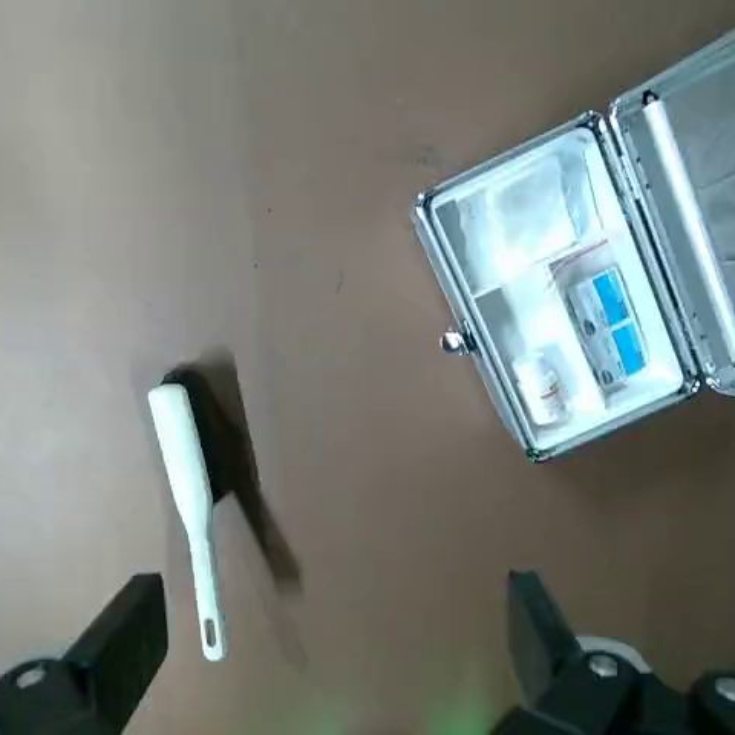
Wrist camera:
Measured from the fingertips, the small white bottle is 388 millimetres away.
